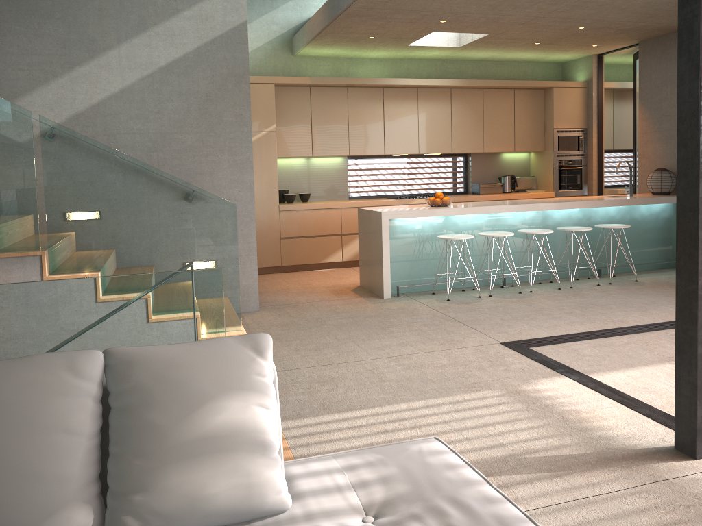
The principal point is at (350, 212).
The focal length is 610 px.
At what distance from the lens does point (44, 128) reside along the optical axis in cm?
403

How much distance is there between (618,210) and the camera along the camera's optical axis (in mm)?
7246

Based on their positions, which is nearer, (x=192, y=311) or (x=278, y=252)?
(x=192, y=311)

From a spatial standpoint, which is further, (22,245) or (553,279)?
(553,279)

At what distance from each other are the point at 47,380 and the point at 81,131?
422 centimetres

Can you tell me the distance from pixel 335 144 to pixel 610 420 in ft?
19.0

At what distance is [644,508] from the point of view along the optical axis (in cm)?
234

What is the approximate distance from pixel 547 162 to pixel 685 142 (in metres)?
6.79

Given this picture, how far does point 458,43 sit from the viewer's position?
8.20 m

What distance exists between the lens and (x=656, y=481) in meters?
2.54

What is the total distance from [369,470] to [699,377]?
1.67 meters

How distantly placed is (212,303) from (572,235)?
18.6 feet

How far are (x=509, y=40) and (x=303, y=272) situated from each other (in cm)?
404

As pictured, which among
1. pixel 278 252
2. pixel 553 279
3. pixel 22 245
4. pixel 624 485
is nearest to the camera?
pixel 624 485

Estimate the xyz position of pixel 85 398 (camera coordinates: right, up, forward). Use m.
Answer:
(-0.70, -0.49, 1.60)

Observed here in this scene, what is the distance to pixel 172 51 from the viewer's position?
216 inches

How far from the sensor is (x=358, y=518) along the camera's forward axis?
1686mm

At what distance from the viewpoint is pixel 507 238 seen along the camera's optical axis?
6.82m

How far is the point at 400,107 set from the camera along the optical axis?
8586 mm

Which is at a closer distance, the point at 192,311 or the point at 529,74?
the point at 192,311

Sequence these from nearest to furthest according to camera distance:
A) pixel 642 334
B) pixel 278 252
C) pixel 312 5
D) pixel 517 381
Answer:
pixel 517 381
pixel 642 334
pixel 278 252
pixel 312 5

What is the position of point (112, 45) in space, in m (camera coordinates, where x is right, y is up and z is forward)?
(-2.10, 1.47, 5.35)

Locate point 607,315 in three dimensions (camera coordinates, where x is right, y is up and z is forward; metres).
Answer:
(2.24, -0.90, 5.30)
